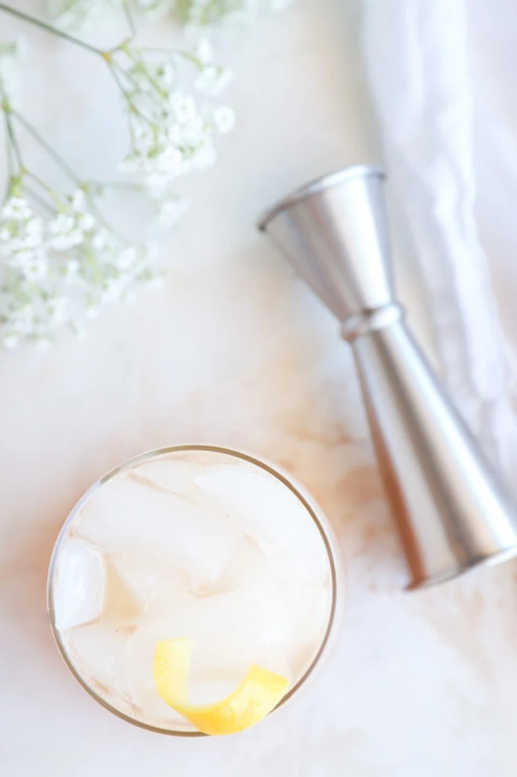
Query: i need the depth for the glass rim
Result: Roughly 32.1 centimeters.
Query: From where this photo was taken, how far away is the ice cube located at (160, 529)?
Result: I'd estimate 31.2 centimeters.
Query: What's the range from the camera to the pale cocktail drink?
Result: It's 30.9 centimeters away.
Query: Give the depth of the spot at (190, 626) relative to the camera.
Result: That's 30.6 centimeters.
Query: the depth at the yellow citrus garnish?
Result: It's about 29.7 centimeters away.
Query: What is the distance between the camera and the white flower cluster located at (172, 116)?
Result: 32.1 centimeters from the camera.
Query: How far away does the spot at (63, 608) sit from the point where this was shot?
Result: Roughly 31.4 centimeters from the viewpoint.
